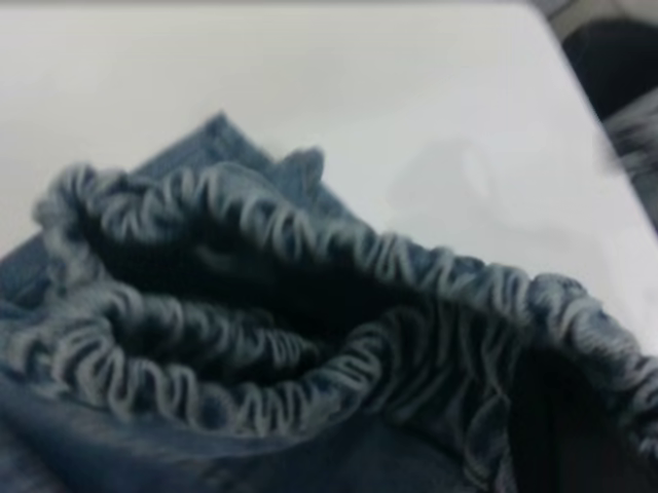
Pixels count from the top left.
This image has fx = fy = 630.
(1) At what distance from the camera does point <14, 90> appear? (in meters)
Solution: 0.318
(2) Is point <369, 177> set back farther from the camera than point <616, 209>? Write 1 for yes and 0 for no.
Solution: 0
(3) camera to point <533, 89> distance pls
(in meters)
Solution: 0.560
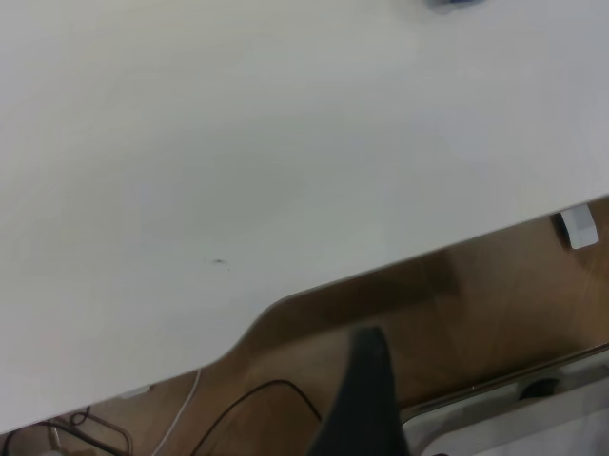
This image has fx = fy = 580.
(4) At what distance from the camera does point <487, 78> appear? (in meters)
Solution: 0.414
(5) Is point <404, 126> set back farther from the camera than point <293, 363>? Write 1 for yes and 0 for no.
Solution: 0
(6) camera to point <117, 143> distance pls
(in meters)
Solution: 0.388
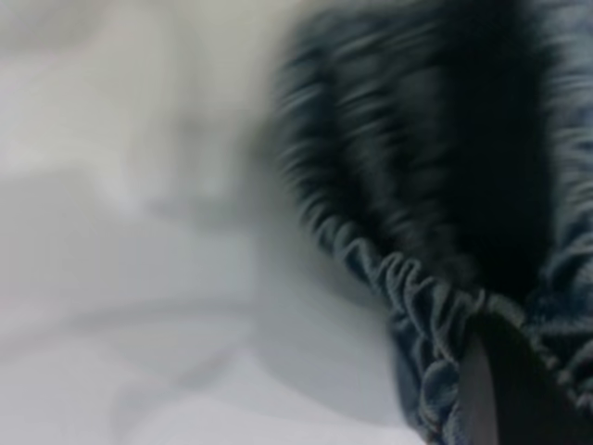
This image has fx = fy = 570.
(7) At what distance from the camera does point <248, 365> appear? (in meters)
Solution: 0.161
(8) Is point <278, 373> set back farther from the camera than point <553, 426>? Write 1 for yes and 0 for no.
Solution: 1
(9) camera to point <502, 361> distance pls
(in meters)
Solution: 0.104
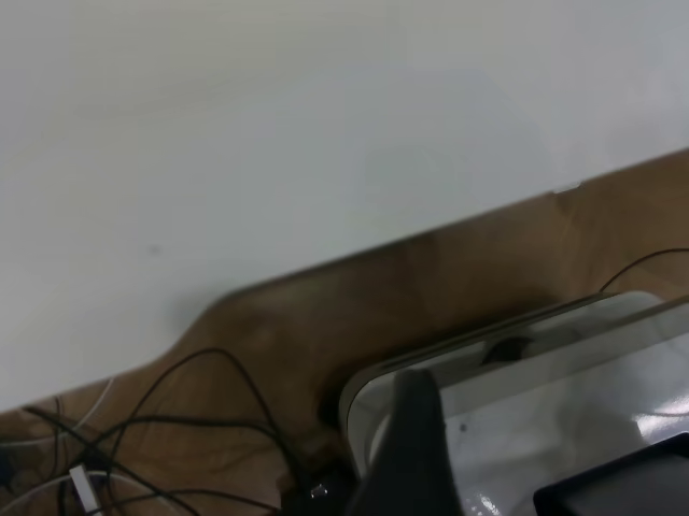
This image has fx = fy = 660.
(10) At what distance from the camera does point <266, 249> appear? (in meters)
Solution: 0.369
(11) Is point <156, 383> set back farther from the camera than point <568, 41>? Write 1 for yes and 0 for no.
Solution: 1
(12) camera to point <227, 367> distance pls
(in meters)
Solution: 1.115
